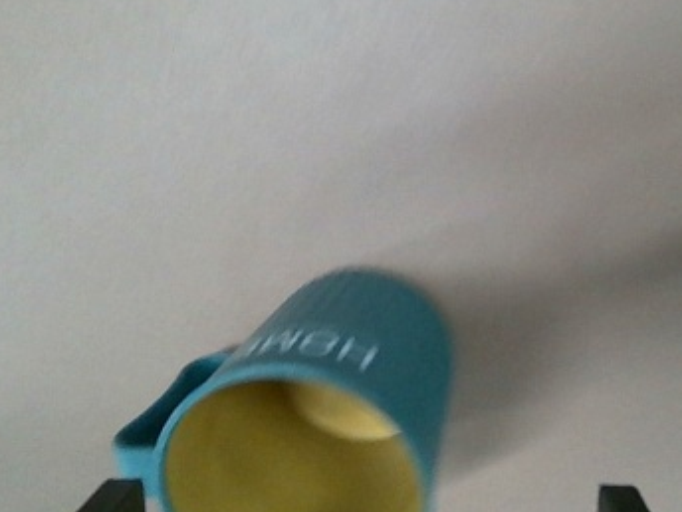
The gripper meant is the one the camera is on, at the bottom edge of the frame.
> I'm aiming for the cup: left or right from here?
Pretty sure it's left.
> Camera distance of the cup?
Somewhere near 28.3 centimeters.
